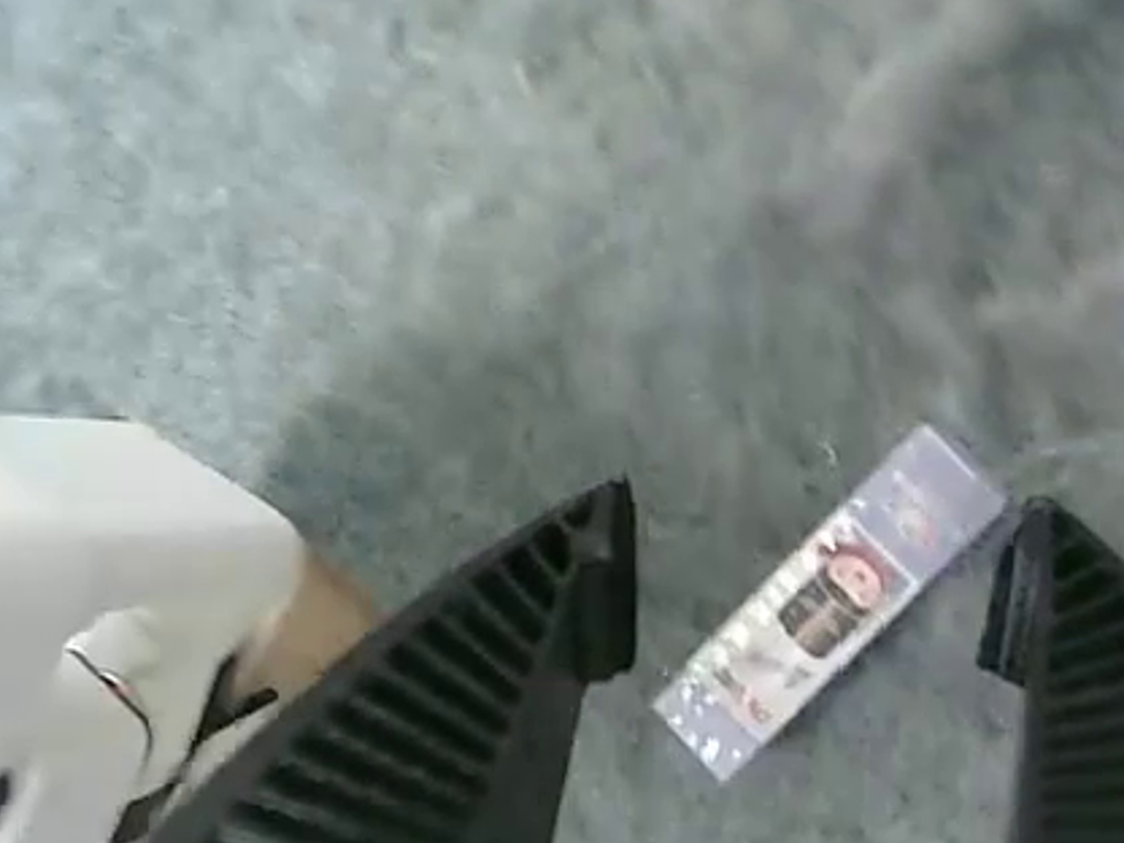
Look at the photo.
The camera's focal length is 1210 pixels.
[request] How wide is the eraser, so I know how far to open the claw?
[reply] 1.7 cm
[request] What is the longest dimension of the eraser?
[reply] 6.3 cm
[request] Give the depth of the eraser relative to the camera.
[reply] 18.5 cm
